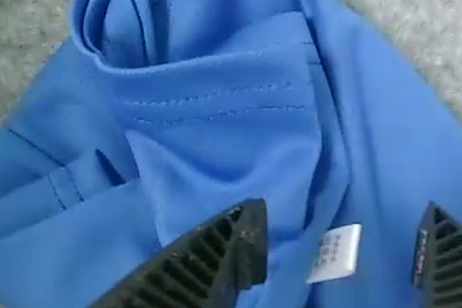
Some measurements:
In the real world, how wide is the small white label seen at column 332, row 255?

Roughly 12 millimetres

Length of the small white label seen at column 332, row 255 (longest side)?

Roughly 19 millimetres

